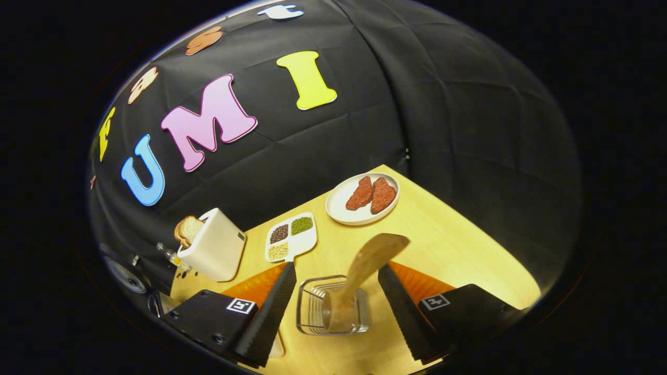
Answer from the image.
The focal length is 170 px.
the divided dish at pixel <291, 237> camera range = 17.0 in
the point at <393, 167> camera range = 32.4 in
the toaster at pixel <213, 250> camera range = 13.8 in
the point at <295, 178> camera range = 26.1 in
the counter at pixel <458, 250> camera range = 8.7 in
the point at <247, 115> camera range = 19.9 in
estimated 3D distance, the point at <295, 178> to the point at <393, 167> = 19.6 in
